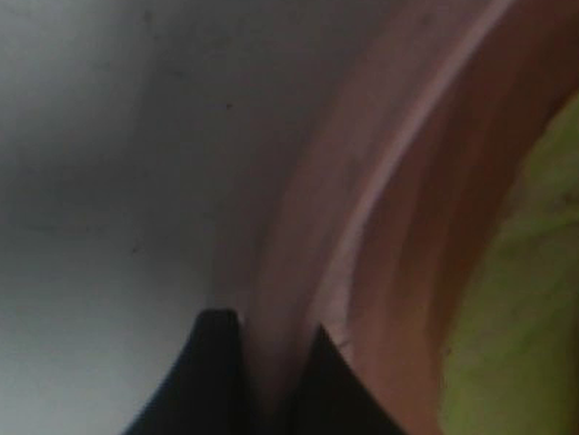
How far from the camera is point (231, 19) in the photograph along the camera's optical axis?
11.2 centimetres

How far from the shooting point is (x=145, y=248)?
0.127 m

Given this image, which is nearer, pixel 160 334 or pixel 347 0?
pixel 347 0

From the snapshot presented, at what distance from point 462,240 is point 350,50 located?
3.7cm

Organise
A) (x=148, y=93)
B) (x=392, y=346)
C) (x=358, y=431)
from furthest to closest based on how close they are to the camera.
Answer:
(x=392, y=346), (x=148, y=93), (x=358, y=431)

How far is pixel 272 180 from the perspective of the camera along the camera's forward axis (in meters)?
0.126

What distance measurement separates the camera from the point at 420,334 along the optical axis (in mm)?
133

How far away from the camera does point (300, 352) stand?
0.330ft

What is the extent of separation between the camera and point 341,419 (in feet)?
0.279

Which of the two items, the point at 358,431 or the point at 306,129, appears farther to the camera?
the point at 306,129

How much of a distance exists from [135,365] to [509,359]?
0.223ft

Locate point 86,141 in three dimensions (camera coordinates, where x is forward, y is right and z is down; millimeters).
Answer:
(113, -32, -12)

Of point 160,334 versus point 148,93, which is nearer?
point 148,93

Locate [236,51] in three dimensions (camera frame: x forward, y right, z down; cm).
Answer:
(11.4, -0.8, -2.6)

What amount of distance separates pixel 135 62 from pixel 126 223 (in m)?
0.028

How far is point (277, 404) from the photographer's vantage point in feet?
0.320

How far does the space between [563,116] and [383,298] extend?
0.042 meters

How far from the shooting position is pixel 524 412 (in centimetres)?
13.7

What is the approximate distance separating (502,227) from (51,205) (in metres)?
0.074

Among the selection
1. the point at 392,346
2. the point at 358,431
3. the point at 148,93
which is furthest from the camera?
the point at 392,346

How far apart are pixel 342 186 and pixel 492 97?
0.091 feet

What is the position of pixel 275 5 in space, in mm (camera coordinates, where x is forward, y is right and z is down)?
(113, -2, -33)

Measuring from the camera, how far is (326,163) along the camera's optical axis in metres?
0.123
